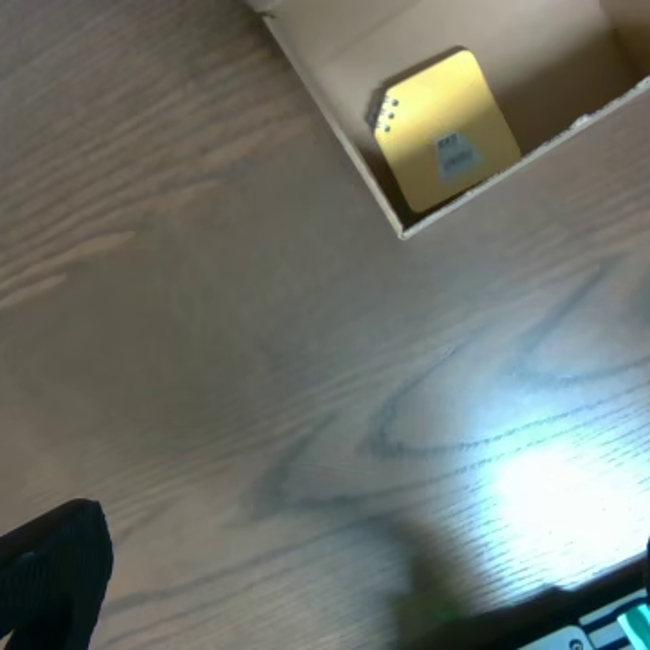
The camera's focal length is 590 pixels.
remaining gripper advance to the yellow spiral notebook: 328 mm.
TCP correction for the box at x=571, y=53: 129 mm to the right; 65 mm up.
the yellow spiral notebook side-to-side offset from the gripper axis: 46 mm to the right.
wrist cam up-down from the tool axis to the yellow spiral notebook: 17 mm up.
